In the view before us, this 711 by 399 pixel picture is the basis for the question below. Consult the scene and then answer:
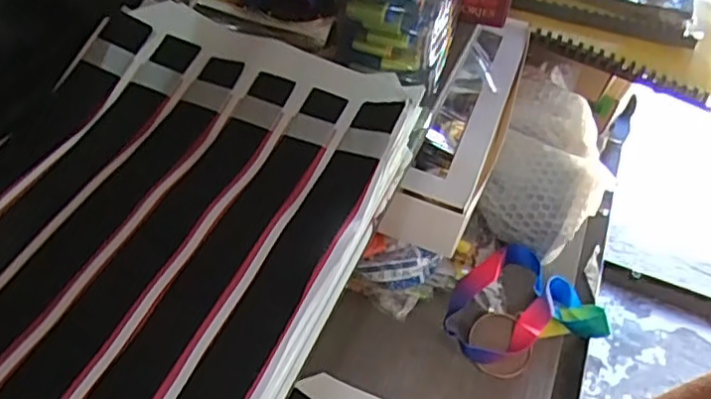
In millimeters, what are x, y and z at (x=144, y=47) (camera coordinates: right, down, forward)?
(-135, -97, 415)

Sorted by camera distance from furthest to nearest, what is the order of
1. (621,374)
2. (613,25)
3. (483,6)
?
1. (621,374)
2. (613,25)
3. (483,6)

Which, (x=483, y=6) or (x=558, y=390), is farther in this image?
(x=558, y=390)

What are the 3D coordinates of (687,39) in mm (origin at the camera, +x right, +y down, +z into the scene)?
(383, -185, 750)

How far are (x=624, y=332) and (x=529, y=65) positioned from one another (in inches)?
42.43

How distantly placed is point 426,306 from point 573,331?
0.495 feet

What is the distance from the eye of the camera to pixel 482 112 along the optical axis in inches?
24.75

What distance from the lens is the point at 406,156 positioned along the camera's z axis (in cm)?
40.0

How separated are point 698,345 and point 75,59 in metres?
1.63

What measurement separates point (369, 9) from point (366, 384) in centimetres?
35.1

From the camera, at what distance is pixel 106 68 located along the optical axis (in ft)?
1.33

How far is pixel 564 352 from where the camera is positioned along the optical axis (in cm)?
67.2

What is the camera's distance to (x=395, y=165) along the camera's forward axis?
1.261 ft

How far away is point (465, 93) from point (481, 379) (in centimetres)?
28.0

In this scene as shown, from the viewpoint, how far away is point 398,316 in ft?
2.09

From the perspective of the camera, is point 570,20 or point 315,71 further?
point 570,20

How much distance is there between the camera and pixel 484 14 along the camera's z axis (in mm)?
511

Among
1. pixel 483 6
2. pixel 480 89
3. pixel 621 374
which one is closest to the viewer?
pixel 483 6

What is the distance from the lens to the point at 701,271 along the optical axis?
173.5cm

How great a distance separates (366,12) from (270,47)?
67mm

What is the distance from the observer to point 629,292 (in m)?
1.68

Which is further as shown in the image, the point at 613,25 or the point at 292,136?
the point at 613,25

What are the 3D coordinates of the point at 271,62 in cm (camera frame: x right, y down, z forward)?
(-5.3, -8.7, 41.4)
